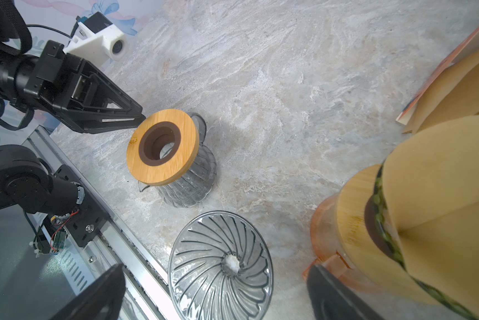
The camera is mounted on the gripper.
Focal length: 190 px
If a horizontal line sweeps up the photo from its bottom edge, which would it touch first, the brown paper coffee filter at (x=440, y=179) or the round wooden collar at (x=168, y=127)?
(1) the brown paper coffee filter
(2) the round wooden collar

1

Shifting my gaze from the round wooden collar to the brown paper coffee filter in this shot, do my eyes move left or right?
(1) right
(2) left

1

A helper must lay a rope straight from the camera to one object. Which requires the longest rope, the brown paper coffee filter or the round wooden collar?
(1) the brown paper coffee filter
(2) the round wooden collar

2

If the rule is 'grab the brown paper coffee filter unless it is farther from the camera than the round wooden collar', should the brown paper coffee filter be grabbed?
(1) no
(2) yes

2

If a box is put right beside the brown paper coffee filter on its right-hand side in the picture, is it horizontally closer to the round wooden collar than the brown paper coffee filter is?
(1) yes
(2) no

2

